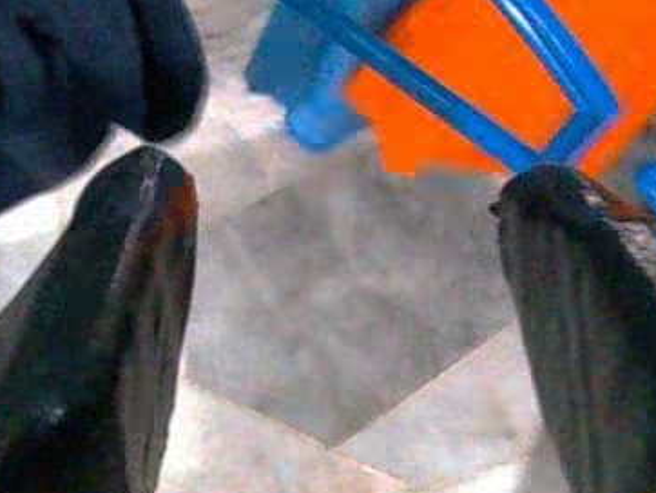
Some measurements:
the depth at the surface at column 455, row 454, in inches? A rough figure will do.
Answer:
34 inches.
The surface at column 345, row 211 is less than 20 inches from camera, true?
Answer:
No.
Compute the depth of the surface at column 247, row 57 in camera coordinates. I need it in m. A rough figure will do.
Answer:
0.97 meters.
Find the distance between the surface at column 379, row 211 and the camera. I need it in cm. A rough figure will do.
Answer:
94 centimeters.
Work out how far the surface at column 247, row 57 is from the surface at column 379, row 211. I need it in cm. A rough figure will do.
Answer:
28 centimeters.
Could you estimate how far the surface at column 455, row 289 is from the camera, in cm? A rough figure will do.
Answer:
93 centimeters.
